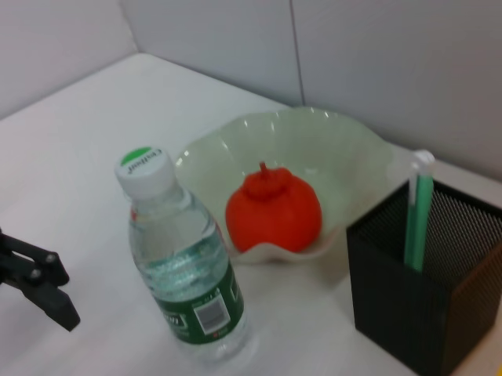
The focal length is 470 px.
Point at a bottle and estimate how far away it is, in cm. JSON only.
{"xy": [180, 256], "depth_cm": 29.8}
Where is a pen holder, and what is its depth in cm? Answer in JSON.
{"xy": [427, 317], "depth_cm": 27.7}
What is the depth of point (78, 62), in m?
0.81
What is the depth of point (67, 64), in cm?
80.4
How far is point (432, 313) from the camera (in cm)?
27.1
